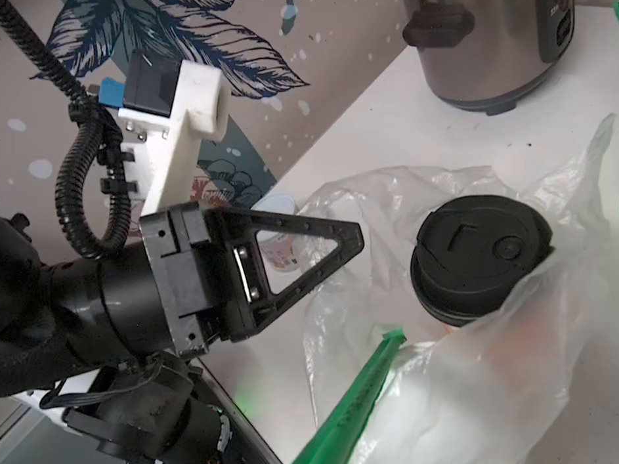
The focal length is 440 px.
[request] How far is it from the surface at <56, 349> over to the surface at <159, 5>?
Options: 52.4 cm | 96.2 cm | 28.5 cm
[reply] 52.4 cm
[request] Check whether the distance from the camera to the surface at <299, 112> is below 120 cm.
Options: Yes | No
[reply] Yes
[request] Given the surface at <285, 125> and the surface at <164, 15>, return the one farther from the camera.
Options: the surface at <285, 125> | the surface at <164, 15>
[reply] the surface at <285, 125>
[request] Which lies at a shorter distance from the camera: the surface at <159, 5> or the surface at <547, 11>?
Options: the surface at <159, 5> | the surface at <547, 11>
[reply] the surface at <547, 11>
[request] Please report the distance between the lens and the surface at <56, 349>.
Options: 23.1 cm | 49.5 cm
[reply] 23.1 cm
